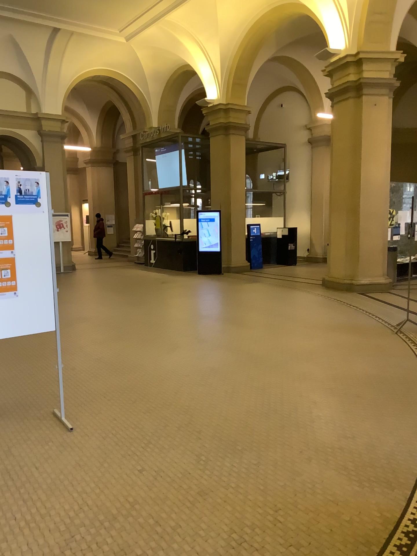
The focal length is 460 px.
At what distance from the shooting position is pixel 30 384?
14.1ft

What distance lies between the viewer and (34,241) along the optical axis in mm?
3387

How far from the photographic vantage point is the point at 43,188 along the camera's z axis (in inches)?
135

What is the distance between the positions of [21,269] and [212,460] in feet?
6.25

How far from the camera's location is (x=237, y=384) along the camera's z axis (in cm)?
433

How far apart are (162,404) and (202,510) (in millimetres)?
1486

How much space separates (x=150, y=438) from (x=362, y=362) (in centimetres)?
256

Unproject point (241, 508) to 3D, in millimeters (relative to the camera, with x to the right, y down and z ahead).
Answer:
(181, 1279, 2488)

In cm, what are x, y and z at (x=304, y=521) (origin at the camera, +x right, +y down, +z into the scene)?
(50, 129, 238)

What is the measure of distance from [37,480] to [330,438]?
76.9 inches

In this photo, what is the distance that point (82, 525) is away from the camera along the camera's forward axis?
237 cm

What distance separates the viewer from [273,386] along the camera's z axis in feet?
13.9

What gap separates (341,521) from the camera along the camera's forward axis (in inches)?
93.6

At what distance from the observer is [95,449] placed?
314 cm

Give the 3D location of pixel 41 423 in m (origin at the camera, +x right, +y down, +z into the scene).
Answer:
(-1.28, 1.17, 3.54)

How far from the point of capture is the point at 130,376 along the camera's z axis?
4590 millimetres
